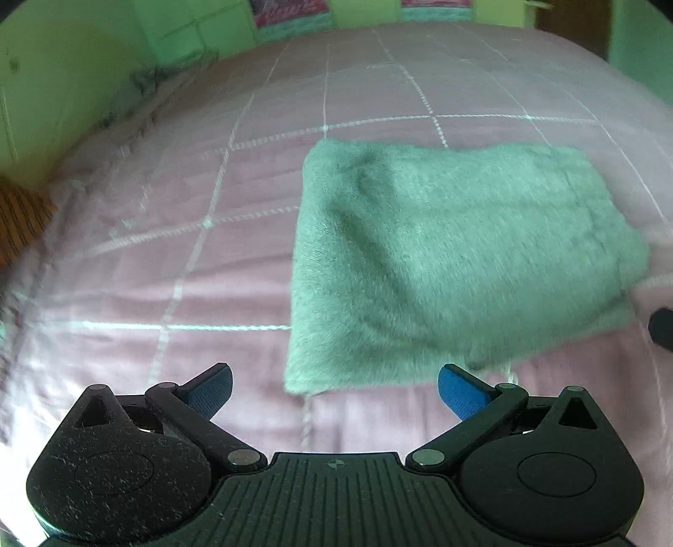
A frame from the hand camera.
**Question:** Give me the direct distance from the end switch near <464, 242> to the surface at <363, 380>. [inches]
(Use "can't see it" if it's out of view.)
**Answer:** can't see it

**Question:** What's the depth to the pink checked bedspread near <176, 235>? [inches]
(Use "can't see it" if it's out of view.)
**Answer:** 14.8 inches, roughly.

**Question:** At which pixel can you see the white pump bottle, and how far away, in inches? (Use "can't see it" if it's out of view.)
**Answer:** can't see it

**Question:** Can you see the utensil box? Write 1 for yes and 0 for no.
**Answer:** 0

